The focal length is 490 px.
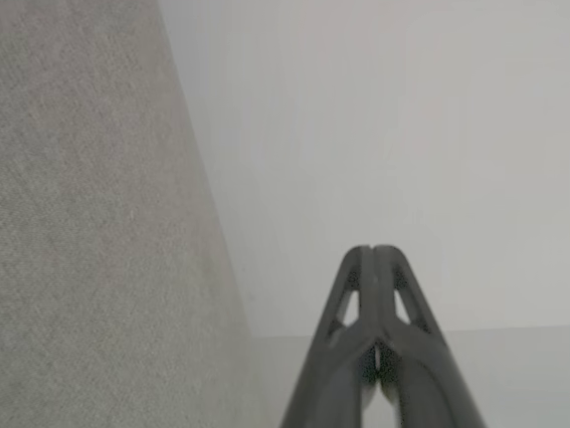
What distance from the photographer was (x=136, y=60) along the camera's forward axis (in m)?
0.335

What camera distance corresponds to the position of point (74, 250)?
0.260 meters

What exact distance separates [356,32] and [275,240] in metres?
0.344

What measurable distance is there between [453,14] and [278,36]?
0.191m

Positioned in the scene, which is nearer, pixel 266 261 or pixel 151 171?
pixel 151 171

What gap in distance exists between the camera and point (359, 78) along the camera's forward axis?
54.3 cm

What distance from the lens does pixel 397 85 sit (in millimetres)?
537

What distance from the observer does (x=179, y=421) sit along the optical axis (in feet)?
1.254

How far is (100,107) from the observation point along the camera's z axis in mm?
286

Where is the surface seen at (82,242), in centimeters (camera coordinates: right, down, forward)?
(-9.9, 1.3, 26.7)

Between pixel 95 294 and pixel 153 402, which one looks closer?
pixel 95 294

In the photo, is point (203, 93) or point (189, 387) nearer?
point (189, 387)

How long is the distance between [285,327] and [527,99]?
56.3 centimetres

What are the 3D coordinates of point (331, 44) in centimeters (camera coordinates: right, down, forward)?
(5.1, -18.7, 52.7)

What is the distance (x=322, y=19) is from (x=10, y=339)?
16.51 inches

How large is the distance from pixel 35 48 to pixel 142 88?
0.109 meters

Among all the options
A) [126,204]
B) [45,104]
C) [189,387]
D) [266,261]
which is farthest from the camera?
[266,261]

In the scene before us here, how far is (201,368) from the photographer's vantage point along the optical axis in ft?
1.443

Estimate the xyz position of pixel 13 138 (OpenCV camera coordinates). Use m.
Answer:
(-0.110, -0.032, 0.221)

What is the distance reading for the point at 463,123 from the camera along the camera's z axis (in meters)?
0.549

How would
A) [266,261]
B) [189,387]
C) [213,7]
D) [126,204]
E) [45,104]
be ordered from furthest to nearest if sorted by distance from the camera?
1. [266,261]
2. [213,7]
3. [189,387]
4. [126,204]
5. [45,104]

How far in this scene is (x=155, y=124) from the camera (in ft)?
1.178

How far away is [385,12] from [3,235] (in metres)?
0.415
